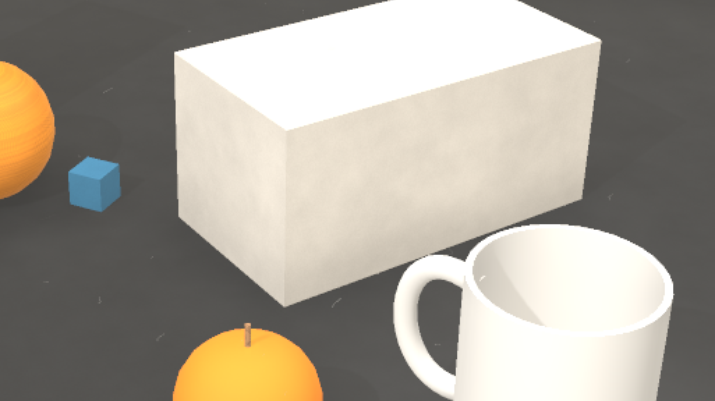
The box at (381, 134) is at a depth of 67.2cm.
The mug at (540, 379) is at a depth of 51.5cm.
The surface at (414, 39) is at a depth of 73.1cm.
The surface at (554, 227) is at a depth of 57.0cm.
